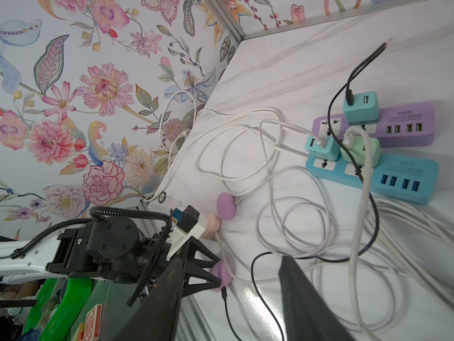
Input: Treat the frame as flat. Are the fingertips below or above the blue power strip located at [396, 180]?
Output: below
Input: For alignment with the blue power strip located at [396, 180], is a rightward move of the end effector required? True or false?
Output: true
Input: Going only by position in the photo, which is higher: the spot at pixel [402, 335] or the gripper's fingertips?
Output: the gripper's fingertips
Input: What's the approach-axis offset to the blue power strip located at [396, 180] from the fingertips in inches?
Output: around 6.1 in
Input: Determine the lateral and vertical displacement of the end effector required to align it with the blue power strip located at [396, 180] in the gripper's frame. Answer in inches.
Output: right by 8.8 in; down by 1.7 in
